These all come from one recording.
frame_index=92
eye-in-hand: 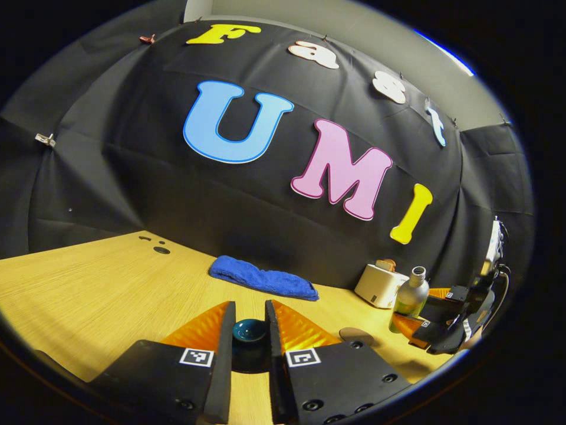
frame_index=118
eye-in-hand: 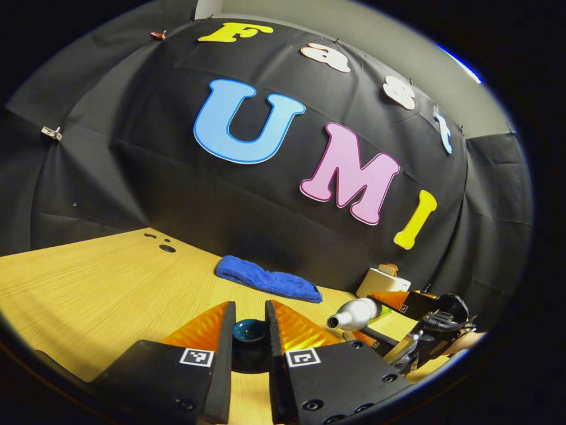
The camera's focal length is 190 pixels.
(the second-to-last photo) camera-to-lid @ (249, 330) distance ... 9.8 cm
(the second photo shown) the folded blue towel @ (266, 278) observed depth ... 56.7 cm
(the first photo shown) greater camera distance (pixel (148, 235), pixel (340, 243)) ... pixel (340, 243)
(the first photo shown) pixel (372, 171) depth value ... 71.6 cm
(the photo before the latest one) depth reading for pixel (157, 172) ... 55.5 cm
